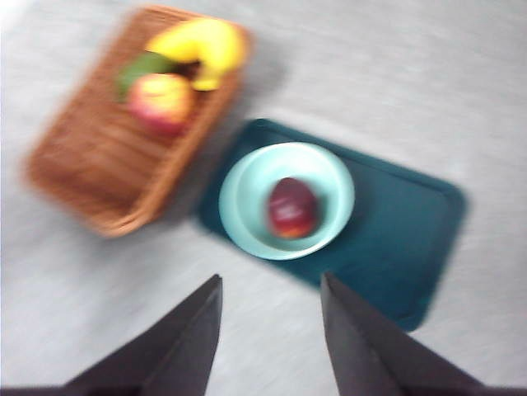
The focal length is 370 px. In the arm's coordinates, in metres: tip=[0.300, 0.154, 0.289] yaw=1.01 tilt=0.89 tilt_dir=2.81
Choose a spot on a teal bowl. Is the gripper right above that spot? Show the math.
Teal bowl: pixel (248, 194)
Where the gripper would land: (342, 356)
Error right in the image ≈ -0.080 m
Error up in the image ≈ 0.153 m
Image right, in the arm's axes = (cos(yaw), sin(yaw)) = (cos(1.01), sin(1.01)) = (0.532, 0.847)
Image up, in the arm's axes = (-sin(yaw), cos(yaw)) = (-0.847, 0.532)
Move = error right · image right + error up · image up = -0.080 · (0.532, 0.847) + 0.153 · (-0.847, 0.532) = (-0.172, 0.014) m
New position = tip + move = (0.300, 0.154) + (-0.172, 0.014) = (0.128, 0.168) m
Distance to move = √((-0.172)² + 0.014²) = 0.173 m
Lined up (within 0.02 m)? 0.173 ≥ 0.02, so no
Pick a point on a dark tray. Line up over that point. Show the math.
Dark tray: pixel (395, 248)
Where the gripper would land: (342, 356)
Error right in the image ≈ 0.061 m
Error up in the image ≈ 0.098 m
Image right, in the arm's axes = (cos(yaw), sin(yaw)) = (cos(1.01), sin(1.01)) = (0.532, 0.847)
Image up, in the arm's axes = (-sin(yaw), cos(yaw)) = (-0.847, 0.532)
Move = error right · image right + error up · image up = 0.061 · (0.532, 0.847) + 0.098 · (-0.847, 0.532) = (-0.051, 0.104) m
New position = tip + move = (0.300, 0.154) + (-0.051, 0.104) = (0.249, 0.258) m
Distance to move = √((-0.051)² + 0.104²) = 0.116 m
Lined up before the move (within 0.02 m)? 0.116 ≥ 0.02, so no
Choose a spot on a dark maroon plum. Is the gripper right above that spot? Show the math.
Dark maroon plum: pixel (292, 207)
Where the gripper would land: (342, 356)
Error right in the image ≈ -0.029 m
Error up in the image ≈ 0.123 m
Image right, in the arm's axes = (cos(yaw), sin(yaw)) = (cos(1.01), sin(1.01)) = (0.532, 0.847)
Image up, in the arm's axes = (-sin(yaw), cos(yaw)) = (-0.847, 0.532)
Move = error right · image right + error up · image up = -0.029 · (0.532, 0.847) + 0.123 · (-0.847, 0.532) = (-0.120, 0.041) m
New position = tip + move = (0.300, 0.154) + (-0.120, 0.041) = (0.180, 0.195) m
Distance to move = √((-0.120)² + 0.041²) = 0.127 m
Lined up (within 0.02 m)? 0.127 ≥ 0.02, so no
